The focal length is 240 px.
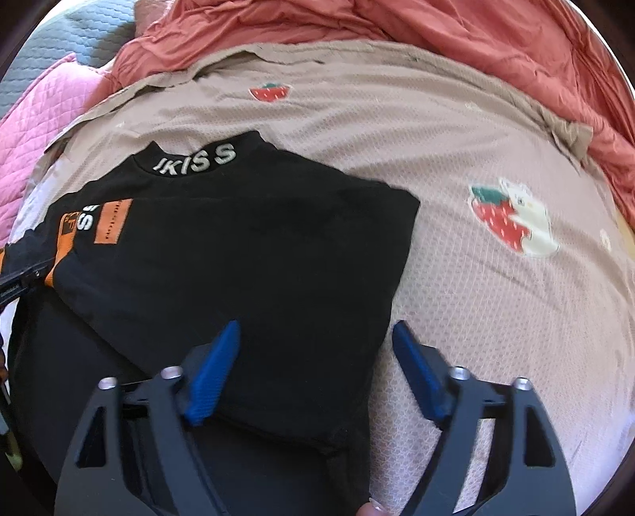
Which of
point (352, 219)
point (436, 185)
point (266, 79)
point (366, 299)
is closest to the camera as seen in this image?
point (366, 299)

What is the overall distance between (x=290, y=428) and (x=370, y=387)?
0.151 ft

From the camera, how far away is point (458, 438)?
0.043m

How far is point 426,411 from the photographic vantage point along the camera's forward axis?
0.064 metres

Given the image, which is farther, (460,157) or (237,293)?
(460,157)

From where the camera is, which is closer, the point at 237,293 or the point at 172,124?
the point at 237,293

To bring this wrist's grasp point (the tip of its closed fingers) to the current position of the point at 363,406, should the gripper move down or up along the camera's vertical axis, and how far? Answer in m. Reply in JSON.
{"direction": "down", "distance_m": 0.036}

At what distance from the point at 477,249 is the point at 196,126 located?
0.303 metres

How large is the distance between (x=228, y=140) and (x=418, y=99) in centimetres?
23.2

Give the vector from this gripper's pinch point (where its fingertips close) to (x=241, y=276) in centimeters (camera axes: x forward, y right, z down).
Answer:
(1.3, -4.5, -2.7)

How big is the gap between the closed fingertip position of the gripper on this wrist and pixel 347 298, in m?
0.023

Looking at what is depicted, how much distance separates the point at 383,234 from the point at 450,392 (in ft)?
0.341

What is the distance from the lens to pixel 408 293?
0.458ft

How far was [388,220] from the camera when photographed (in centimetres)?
15.3

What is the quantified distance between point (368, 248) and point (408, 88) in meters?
0.262

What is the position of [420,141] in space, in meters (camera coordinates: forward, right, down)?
(0.198, 0.101, -0.114)

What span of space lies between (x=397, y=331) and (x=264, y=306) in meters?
0.072

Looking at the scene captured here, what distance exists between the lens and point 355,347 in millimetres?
119

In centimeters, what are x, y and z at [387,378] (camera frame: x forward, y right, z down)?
(11.6, 3.9, 6.3)

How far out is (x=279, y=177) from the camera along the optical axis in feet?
0.575

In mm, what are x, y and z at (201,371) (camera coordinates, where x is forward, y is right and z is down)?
(73, -40, 39)

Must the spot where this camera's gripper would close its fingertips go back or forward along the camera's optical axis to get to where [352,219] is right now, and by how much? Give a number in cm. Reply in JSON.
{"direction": "forward", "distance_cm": 2.5}

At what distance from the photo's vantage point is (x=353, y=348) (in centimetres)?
11.9

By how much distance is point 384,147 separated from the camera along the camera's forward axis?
19.4cm

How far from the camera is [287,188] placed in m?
0.170

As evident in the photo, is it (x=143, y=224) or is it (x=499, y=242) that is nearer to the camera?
(x=499, y=242)

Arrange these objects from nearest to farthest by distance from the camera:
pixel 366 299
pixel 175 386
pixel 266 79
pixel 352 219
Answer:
pixel 175 386, pixel 366 299, pixel 352 219, pixel 266 79
